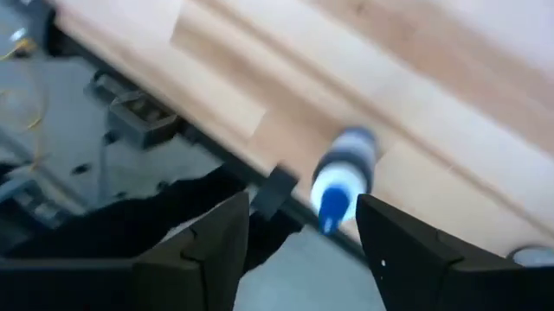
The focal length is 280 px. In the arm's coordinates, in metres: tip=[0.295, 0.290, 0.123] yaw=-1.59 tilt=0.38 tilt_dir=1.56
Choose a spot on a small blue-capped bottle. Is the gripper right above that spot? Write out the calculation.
Small blue-capped bottle: pixel (341, 176)
Where the gripper would land: (337, 151)
Error right in the picture ≈ 0.007 m
Error up in the picture ≈ -0.006 m
Picture right, in the arm's axes = (cos(yaw), sin(yaw)) = (cos(-1.59), sin(-1.59)) = (-0.019, -1.000)
Picture up, in the arm's axes = (-sin(yaw), cos(yaw)) = (1.000, -0.019)
Move = error right × picture right + error up × picture up = 0.007 × (-0.019, -1.000) + (-0.006) × (1.000, -0.019) = (-0.006, -0.007) m
Goal = tip + move = (0.295, 0.290) + (-0.006, -0.007) = (0.289, 0.283) m
Length of the move = √((-0.006)² + (-0.007)²) = 0.009 m
Lined up (within 0.02 m)? 0.009 < 0.02, so yes
